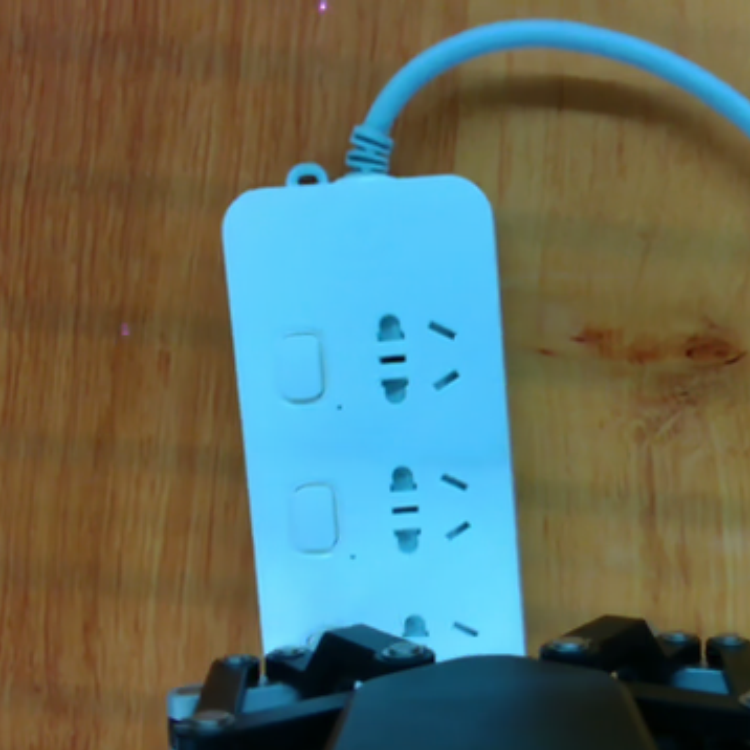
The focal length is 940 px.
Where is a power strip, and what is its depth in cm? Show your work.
Location: (363, 275)
Edges: (243, 421), (506, 402)
Span in pixels = √((506 - 243)² + (421 - 402)²) = 264 px
Real span ≈ 7.3 cm
Depth = focal length × real span / span in pixels = 940 × 7.3 / 264 = 26.0 cm
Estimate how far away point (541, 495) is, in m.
0.292
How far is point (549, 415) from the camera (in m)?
0.290
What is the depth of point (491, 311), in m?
0.260
